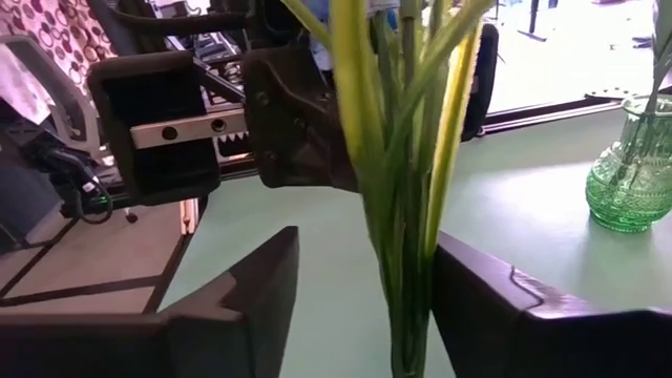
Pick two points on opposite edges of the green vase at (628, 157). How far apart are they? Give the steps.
Physical size ≈ 13.6 cm
Edge pixels: (628, 99), (628, 231)
Apparent size = 231 − 99 = 132 px
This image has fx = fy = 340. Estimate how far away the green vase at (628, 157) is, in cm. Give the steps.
Depth = focal length × physical size ÷ apparent size = 340 × 13.6 ÷ 132 = 35.0 cm
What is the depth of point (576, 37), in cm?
344.0
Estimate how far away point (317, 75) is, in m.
0.136
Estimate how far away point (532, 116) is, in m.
0.591
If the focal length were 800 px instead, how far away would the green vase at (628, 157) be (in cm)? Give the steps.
Depth = focal length × physical size ÷ apparent size = 800 × 13.6 ÷ 132 = 82.4 cm
